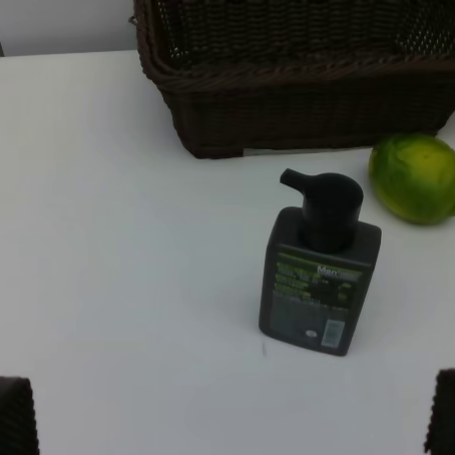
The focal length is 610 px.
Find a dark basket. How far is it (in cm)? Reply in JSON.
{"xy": [252, 74], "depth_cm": 45.7}
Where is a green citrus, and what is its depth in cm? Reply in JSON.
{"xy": [418, 174], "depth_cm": 46.1}
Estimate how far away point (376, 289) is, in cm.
45.2
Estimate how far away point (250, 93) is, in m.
0.470
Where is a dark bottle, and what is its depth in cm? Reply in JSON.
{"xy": [321, 251], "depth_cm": 34.6}
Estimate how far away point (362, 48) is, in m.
0.630
